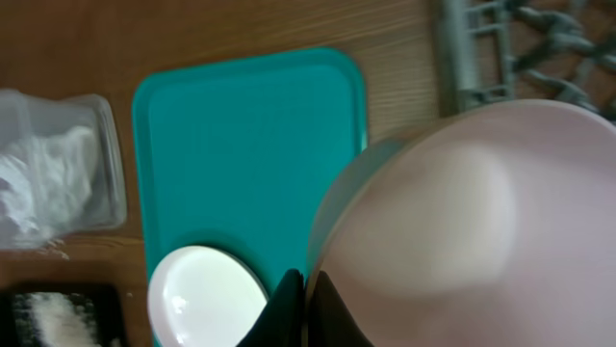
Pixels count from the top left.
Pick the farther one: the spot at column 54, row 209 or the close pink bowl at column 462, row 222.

the spot at column 54, row 209

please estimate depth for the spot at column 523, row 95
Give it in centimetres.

about 27.6 cm

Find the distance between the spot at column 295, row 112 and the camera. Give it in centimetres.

about 35.2 cm

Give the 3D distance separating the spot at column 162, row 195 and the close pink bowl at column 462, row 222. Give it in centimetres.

about 38.8 cm

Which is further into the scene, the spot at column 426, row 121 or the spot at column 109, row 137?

the spot at column 109, row 137

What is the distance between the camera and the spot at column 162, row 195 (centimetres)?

about 42.4 cm

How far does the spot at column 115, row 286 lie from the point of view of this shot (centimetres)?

about 47.1 cm

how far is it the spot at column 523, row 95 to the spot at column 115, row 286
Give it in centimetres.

about 57.3 cm

